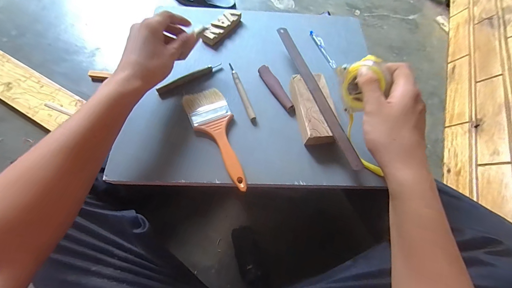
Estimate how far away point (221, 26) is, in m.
0.457
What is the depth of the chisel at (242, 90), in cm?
39.6
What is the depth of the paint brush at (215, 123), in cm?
36.0
